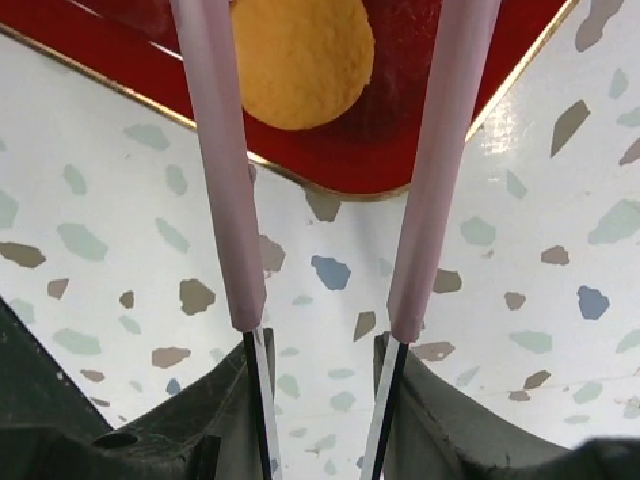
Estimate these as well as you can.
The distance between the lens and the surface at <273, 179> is 18.2 cm.
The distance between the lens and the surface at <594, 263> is 19.4 cm.
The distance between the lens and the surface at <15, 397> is 25.6 cm.
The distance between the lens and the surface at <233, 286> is 9.5 cm.
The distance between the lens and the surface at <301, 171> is 15.7 cm.
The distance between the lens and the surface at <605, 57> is 15.2 cm.
